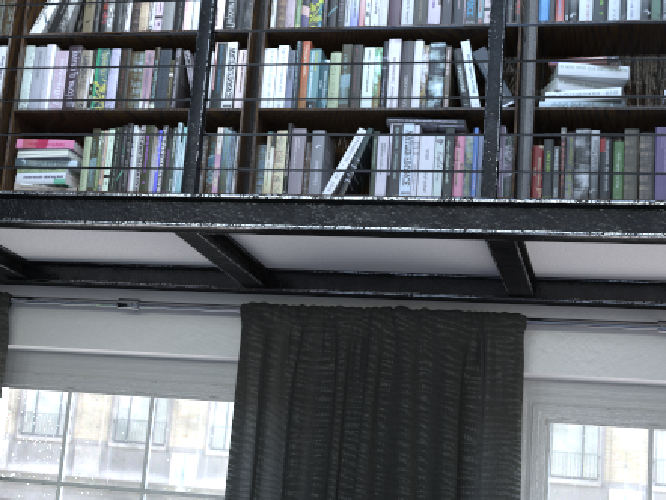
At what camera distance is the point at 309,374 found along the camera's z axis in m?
4.38

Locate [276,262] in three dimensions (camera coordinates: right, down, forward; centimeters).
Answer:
(-19, 4, 443)

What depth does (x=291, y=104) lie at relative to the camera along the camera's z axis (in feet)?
14.5

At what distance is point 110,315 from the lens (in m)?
4.69

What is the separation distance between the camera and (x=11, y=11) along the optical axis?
4.76 m

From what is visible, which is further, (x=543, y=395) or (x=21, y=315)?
(x=21, y=315)

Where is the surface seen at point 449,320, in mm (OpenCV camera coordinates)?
(371, 224, 4326)

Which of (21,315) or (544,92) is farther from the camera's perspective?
(21,315)

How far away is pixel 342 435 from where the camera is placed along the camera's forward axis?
432 cm

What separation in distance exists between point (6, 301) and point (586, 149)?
206 cm

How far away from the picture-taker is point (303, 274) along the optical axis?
4.52 metres

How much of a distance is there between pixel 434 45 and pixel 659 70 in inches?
29.4

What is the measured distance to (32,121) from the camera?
4.72m

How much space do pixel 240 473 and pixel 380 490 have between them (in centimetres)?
46

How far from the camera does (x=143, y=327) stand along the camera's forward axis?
4652mm

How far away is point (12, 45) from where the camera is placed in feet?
15.5

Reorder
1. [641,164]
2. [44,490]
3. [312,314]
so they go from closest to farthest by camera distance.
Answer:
[641,164]
[312,314]
[44,490]

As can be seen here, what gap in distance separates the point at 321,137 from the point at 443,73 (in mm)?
445

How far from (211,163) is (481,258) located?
3.18 ft

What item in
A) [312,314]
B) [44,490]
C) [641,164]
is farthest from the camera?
[44,490]

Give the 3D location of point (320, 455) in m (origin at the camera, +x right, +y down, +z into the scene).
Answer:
(-0.04, 0.66, 4.34)

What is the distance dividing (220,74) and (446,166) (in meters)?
0.85

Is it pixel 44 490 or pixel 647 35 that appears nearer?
pixel 647 35
